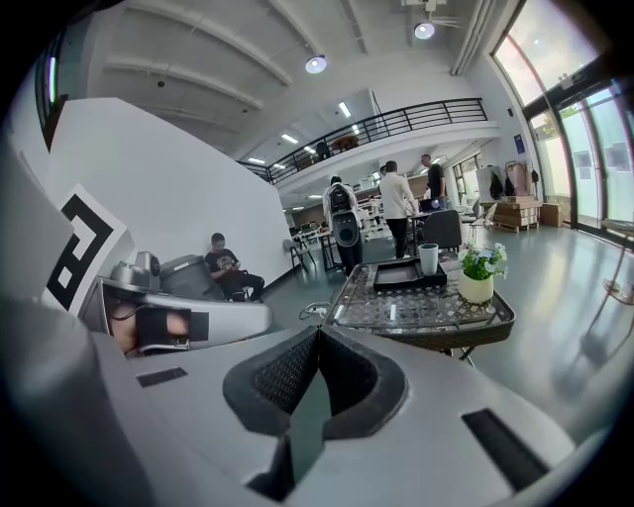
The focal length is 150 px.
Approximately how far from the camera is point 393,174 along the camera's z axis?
6.385 feet

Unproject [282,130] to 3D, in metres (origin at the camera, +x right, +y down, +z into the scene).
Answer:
(-1.221, -4.261, 4.288)

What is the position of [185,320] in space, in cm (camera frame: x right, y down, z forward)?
(-9.1, 4.7, 7.8)

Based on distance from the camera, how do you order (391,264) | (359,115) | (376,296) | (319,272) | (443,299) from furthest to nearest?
(359,115), (319,272), (391,264), (376,296), (443,299)

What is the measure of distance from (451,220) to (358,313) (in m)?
1.485

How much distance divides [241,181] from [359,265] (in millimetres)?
2618

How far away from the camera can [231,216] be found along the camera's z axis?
219.5cm

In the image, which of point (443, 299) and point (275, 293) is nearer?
point (443, 299)

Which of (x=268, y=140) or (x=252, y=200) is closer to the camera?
(x=252, y=200)

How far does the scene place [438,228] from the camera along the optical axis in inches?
51.19

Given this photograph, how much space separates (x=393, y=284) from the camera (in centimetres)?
57.4

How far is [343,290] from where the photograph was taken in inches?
27.83

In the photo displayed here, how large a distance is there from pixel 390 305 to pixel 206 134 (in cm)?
655.9

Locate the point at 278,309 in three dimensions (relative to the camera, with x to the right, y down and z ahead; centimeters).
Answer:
(-55.6, 81.2, 202.0)

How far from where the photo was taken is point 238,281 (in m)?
1.830

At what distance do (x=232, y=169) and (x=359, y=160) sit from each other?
11.318ft

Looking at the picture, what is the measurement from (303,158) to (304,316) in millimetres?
5026

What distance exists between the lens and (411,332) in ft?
1.179

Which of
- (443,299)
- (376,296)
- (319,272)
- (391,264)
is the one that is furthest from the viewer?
(319,272)

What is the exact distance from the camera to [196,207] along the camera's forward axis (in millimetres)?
1693

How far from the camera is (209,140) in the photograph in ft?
12.592

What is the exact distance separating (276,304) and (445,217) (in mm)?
2439

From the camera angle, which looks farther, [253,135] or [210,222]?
[253,135]
